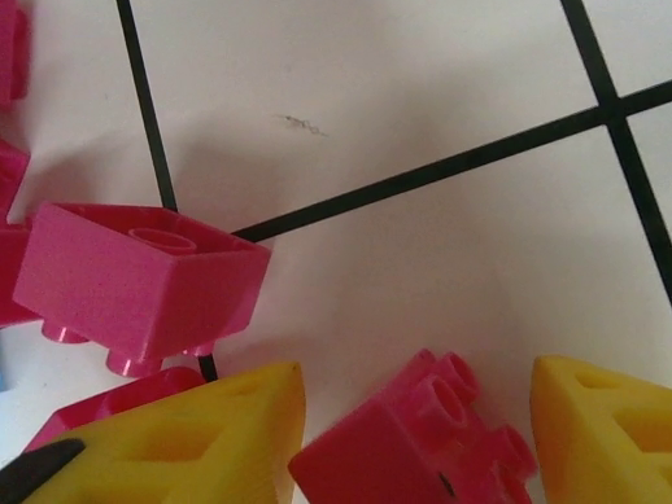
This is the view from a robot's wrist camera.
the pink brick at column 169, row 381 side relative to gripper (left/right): left
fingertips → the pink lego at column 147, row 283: 5.0cm
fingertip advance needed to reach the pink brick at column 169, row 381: 1.1cm
